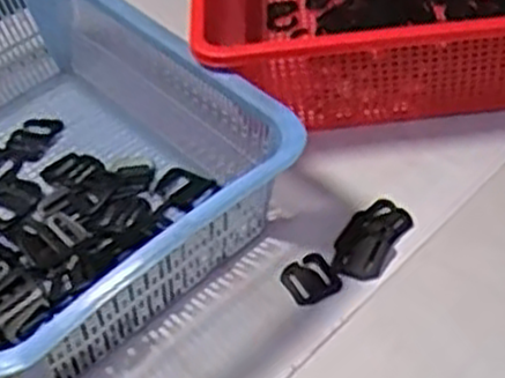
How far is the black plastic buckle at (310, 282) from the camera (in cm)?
63.0
